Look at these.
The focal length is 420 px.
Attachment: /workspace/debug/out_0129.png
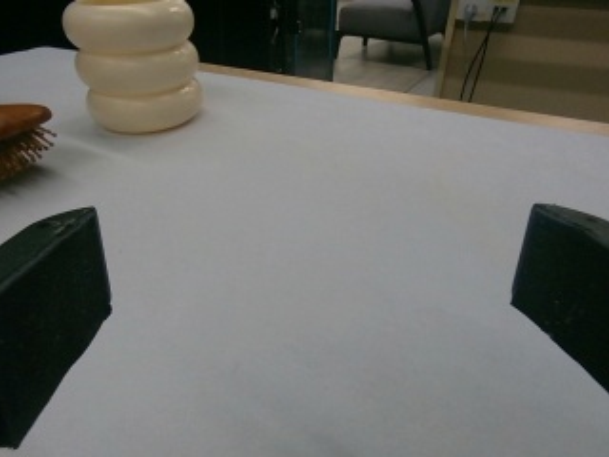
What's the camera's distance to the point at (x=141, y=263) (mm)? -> Around 211 mm.
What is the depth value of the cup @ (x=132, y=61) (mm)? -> Around 315 mm.
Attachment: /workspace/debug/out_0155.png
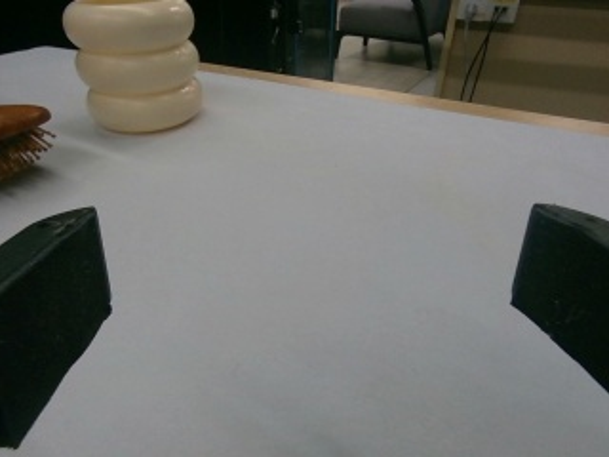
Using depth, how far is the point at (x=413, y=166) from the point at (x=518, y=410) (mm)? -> Around 191 mm.
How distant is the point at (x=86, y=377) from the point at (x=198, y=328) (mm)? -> Around 47 mm.
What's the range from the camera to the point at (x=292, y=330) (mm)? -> Around 177 mm.
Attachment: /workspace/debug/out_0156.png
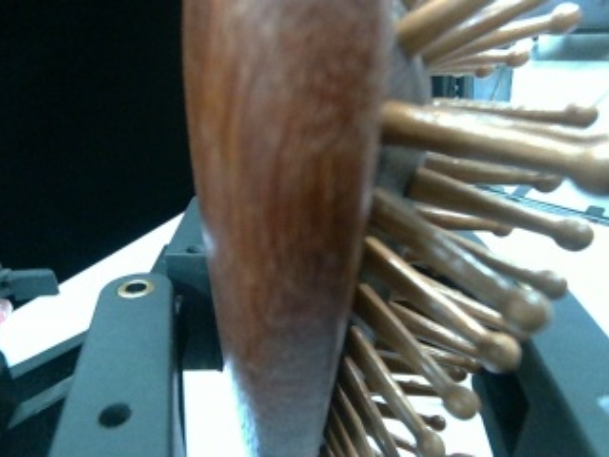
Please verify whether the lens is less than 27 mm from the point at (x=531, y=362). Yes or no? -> No.
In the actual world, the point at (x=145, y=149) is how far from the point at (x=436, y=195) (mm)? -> Around 1229 mm.
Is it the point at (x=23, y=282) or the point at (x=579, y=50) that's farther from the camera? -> The point at (x=579, y=50).
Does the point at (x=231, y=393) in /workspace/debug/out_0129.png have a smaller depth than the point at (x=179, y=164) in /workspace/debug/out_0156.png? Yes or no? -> Yes.
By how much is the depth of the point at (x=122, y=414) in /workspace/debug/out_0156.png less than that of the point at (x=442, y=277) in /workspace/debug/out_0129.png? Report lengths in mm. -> 152 mm.
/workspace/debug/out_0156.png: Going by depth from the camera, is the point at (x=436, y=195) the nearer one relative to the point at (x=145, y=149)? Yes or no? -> Yes.
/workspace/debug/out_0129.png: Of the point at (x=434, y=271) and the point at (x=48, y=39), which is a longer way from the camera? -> The point at (x=48, y=39).
